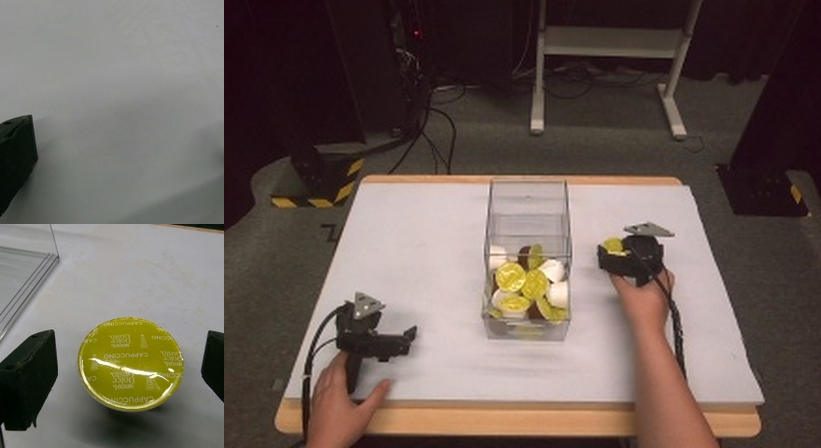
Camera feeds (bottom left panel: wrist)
### Would the yellow-lidded capsule seen at x=131, y=363 go between two walls 30 millimeters apart? Return JSON.
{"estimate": false}

### What's the range from the camera to the yellow-lidded capsule seen at x=131, y=363 in millimetres? Return JSON.
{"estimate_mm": 100}

